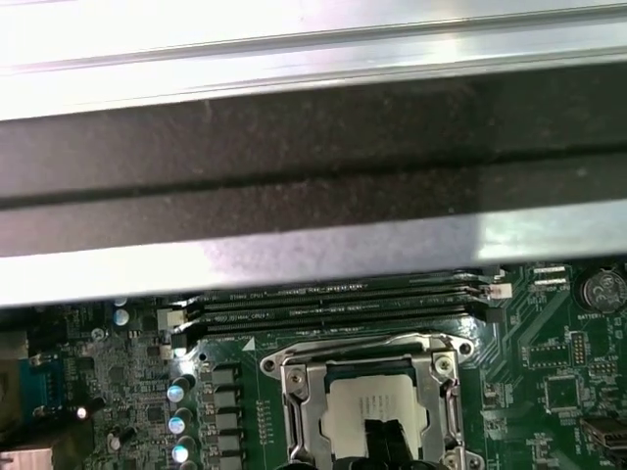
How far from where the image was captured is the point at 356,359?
182 mm

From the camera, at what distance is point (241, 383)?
0.615ft

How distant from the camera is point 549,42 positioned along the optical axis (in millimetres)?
206

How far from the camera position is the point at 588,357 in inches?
7.32

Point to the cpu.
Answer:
(377, 412)

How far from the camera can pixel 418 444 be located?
0.590 feet

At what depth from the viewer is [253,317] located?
187mm

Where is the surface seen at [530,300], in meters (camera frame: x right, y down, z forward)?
(0.105, 0.029, 0.186)

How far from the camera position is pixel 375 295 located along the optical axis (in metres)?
0.185

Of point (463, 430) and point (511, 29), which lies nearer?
point (463, 430)

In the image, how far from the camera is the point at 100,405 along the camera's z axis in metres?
0.186

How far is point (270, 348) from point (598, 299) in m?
0.156

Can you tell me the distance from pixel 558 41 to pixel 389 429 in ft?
0.708

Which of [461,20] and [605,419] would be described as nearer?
[605,419]

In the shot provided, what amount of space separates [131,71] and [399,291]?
18.2 centimetres

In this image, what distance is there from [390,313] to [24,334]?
0.532 ft

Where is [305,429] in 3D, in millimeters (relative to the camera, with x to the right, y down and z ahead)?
(-4, 89, 182)
